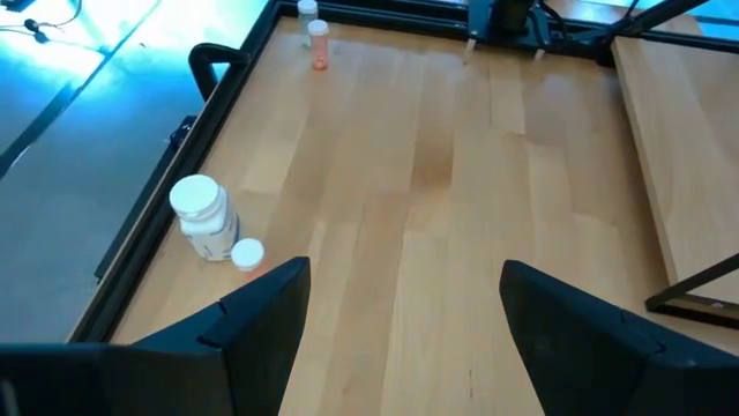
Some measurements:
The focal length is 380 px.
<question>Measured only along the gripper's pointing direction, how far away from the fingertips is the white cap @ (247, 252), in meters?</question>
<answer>around 0.182 meters</answer>
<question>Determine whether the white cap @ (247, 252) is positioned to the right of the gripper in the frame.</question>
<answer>no</answer>
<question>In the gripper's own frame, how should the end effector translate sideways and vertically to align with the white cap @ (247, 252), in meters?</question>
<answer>left 0.114 meters, down 0.082 meters</answer>
